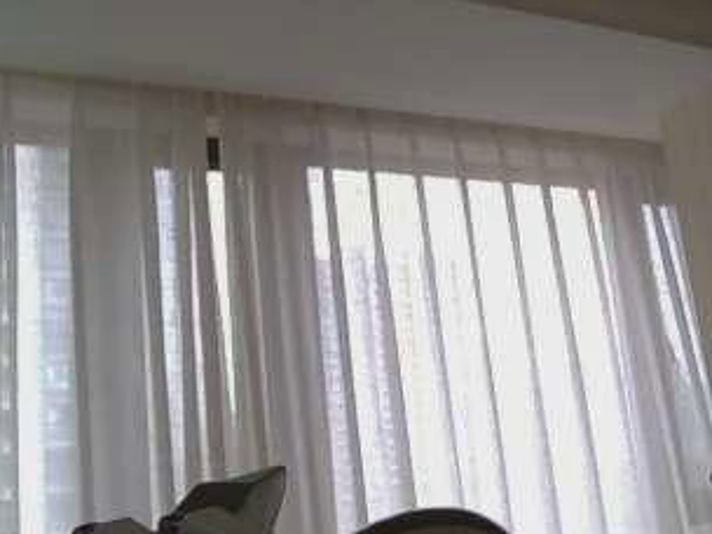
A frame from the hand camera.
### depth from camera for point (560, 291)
about 319 centimeters

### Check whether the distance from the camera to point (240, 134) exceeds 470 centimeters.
no

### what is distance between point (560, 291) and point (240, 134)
about 122 centimeters

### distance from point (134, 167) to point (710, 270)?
about 172 centimeters

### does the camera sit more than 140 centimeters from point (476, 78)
yes

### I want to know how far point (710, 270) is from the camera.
about 271 centimeters

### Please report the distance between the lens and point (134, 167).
about 268 centimeters

